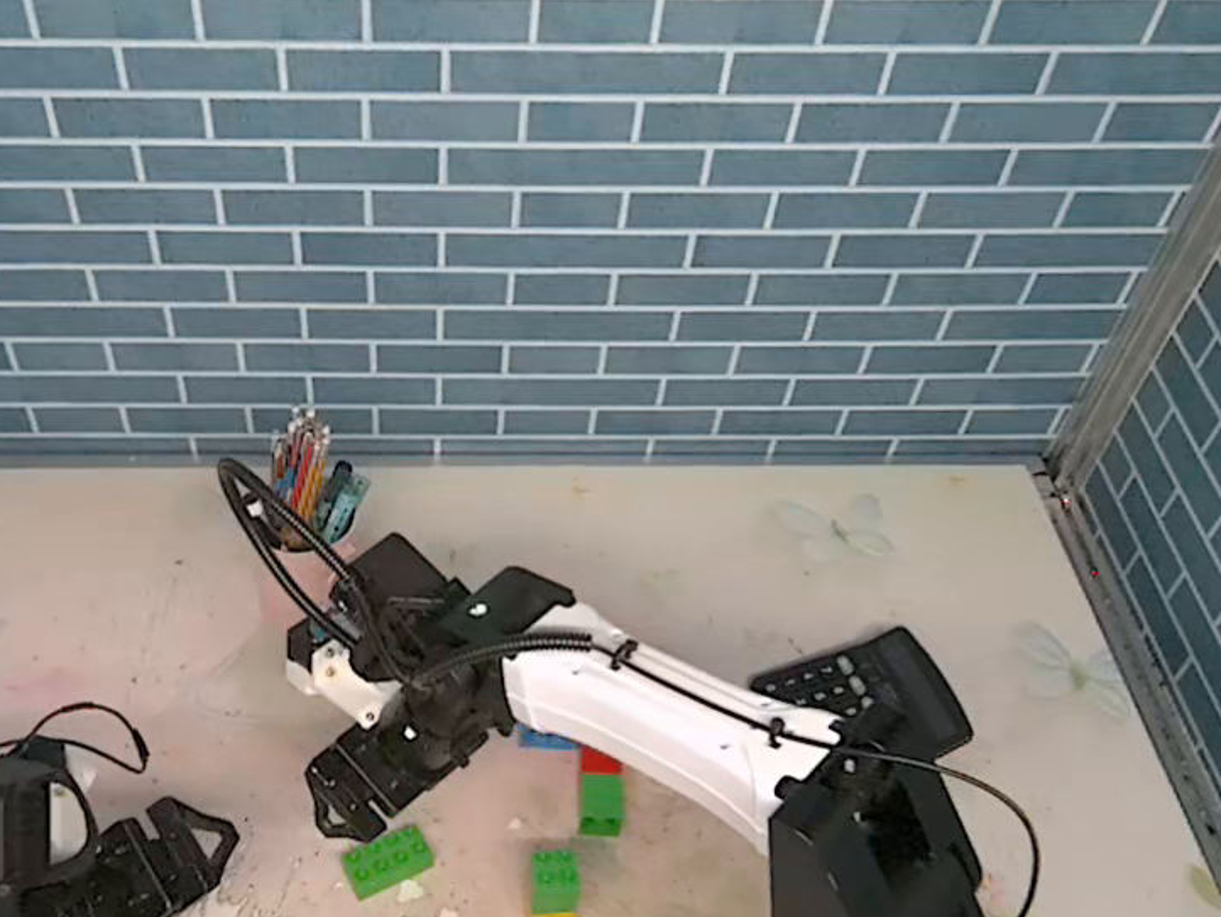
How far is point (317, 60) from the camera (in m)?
0.95
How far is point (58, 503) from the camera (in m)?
1.21
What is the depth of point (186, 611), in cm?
111.9
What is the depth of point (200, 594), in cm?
113.1
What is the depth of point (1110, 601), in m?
1.20
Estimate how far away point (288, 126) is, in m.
0.99
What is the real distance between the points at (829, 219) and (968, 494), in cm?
34.2
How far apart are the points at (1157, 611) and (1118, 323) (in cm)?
26.8
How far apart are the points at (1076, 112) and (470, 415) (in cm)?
57.1
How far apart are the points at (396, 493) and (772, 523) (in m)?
0.36
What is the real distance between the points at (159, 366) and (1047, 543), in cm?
85.7
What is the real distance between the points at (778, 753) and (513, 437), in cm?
70.6
